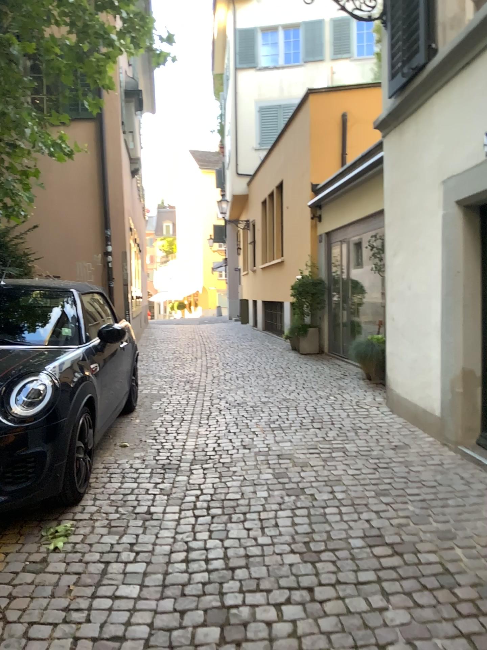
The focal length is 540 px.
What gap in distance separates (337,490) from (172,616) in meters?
1.56

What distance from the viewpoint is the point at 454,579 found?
2367 millimetres

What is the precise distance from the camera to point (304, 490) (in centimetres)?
350

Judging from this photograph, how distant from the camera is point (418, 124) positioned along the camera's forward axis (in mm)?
4629

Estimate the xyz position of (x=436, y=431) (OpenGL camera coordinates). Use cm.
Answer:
(158, -93, -439)

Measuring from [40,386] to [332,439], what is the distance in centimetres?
255

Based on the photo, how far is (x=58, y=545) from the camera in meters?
2.80

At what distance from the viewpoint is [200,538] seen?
2.90 m

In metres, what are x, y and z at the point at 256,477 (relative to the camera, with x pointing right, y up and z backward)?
(0.10, -1.12, -3.78)

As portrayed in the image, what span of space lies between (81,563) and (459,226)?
336 cm

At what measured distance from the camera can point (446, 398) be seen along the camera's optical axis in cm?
416

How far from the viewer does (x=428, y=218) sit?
14.5ft

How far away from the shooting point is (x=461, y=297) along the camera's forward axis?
13.2ft

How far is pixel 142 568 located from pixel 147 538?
32 cm

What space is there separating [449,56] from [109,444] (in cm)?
399

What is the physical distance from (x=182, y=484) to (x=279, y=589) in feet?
4.69

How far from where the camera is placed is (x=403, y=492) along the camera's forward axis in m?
3.39

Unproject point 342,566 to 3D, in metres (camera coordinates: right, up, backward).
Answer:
(0.47, -1.16, -2.52)
